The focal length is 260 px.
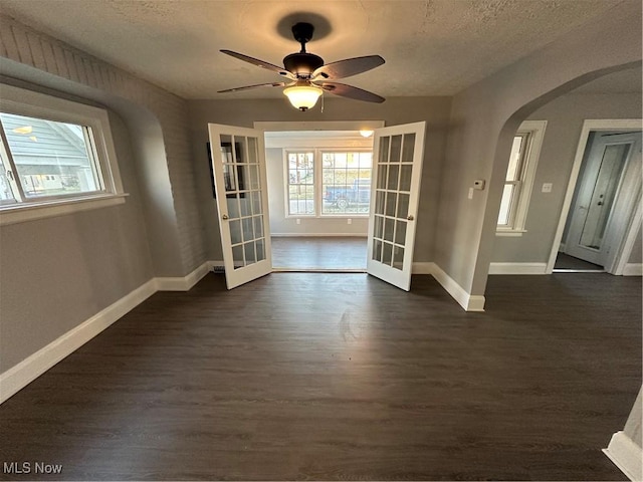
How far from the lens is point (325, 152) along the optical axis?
5.87 meters

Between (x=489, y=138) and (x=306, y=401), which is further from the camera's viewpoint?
(x=489, y=138)

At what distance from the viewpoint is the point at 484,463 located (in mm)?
1363

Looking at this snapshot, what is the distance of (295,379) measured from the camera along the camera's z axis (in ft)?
6.28

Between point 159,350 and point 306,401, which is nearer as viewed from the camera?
point 306,401

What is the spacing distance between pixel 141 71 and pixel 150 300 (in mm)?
2381

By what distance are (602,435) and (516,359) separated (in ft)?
2.06

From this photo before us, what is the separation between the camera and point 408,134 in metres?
3.01

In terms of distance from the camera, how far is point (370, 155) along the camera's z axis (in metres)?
5.95

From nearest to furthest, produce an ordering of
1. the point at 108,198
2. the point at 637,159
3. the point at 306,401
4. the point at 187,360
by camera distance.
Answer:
the point at 306,401 → the point at 187,360 → the point at 108,198 → the point at 637,159

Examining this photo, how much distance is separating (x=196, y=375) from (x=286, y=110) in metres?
3.07

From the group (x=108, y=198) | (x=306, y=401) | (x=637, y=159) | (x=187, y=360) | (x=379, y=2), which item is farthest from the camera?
(x=637, y=159)

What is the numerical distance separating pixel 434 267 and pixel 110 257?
3934 millimetres

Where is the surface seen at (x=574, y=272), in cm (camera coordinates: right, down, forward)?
(373, 47, 383)

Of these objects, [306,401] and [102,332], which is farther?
[102,332]

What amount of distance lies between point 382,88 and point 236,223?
2.40 m

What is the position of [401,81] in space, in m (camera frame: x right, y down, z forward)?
(0.82, -1.64, 2.66)

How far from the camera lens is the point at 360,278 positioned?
367 cm

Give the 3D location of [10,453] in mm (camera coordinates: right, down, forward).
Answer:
(-1688, 1153, 1408)

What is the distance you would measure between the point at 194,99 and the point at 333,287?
299cm

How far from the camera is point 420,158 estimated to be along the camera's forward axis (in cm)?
287

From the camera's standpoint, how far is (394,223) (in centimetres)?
340

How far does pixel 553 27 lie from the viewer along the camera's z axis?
1.57m
